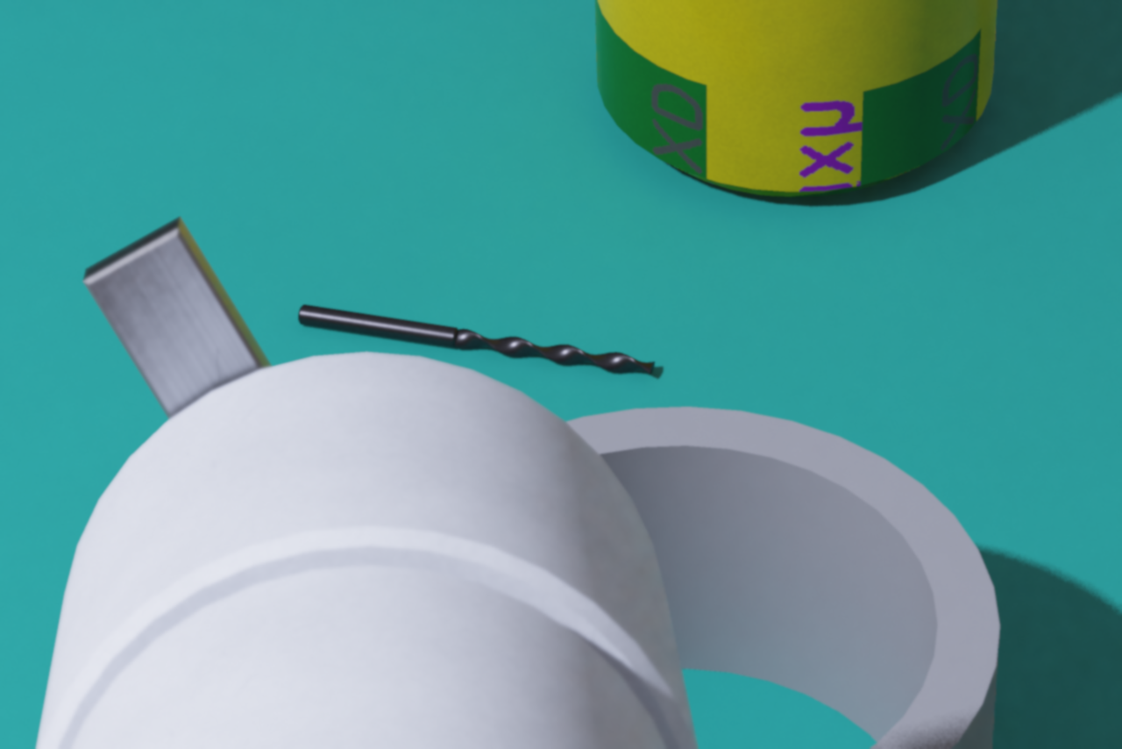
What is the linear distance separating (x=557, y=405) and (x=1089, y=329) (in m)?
0.095

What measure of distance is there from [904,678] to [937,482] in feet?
0.231

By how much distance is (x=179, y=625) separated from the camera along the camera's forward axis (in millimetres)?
399

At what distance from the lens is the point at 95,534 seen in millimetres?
448

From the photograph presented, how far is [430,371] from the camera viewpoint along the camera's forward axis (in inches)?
17.83

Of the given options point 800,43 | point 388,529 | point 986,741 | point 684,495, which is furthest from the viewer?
point 800,43

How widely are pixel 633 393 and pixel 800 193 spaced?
5.9cm

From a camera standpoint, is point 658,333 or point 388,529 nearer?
point 388,529

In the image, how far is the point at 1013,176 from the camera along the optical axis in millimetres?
753

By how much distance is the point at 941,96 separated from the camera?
740 millimetres

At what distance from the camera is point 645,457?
0.628 meters

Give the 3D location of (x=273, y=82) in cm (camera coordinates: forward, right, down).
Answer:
(78.1, -5.5, -5.6)

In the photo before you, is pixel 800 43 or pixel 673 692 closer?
pixel 673 692

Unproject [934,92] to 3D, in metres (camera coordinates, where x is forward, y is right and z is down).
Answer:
(0.738, 0.067, -0.051)

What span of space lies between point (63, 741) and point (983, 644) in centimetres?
21.7

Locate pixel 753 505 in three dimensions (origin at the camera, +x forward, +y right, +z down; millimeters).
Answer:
(632, 30, 20)

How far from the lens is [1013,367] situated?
712 millimetres

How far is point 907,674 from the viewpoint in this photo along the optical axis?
2.048 ft

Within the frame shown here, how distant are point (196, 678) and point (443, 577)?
29 millimetres

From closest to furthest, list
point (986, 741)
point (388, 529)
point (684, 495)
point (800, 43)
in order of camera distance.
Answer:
point (388, 529)
point (986, 741)
point (684, 495)
point (800, 43)

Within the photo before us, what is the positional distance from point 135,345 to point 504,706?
0.101 metres

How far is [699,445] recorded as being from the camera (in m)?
0.627
